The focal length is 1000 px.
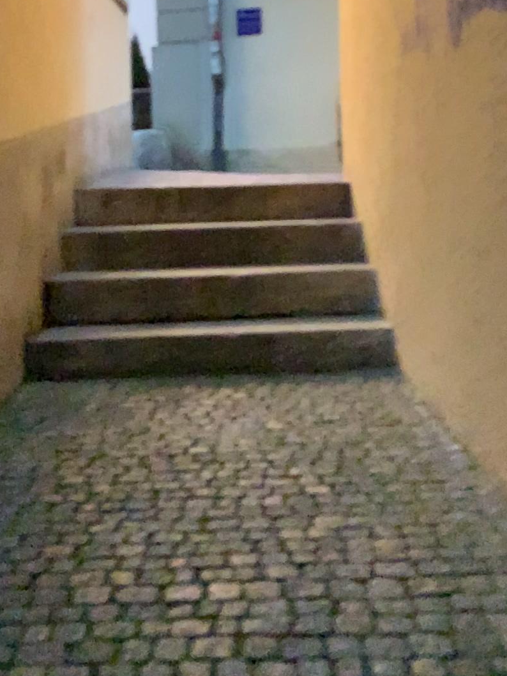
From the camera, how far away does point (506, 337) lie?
206 centimetres

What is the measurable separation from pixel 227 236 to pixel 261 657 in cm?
279

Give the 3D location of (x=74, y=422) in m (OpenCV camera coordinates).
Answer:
(-0.54, 0.25, 3.06)

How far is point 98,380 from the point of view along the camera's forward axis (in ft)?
11.6

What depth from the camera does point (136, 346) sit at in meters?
3.61

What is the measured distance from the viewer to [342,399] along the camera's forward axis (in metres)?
3.24

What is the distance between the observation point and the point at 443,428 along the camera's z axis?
283 cm

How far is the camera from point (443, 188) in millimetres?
2496

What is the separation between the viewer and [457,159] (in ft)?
7.70

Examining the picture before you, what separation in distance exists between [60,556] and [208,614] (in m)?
0.40

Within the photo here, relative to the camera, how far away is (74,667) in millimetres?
1674

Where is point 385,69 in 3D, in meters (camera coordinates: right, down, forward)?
(0.42, -0.85, 3.11)

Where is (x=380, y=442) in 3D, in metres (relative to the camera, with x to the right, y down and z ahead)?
(0.35, 0.28, 2.81)

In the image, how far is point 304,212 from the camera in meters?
4.37
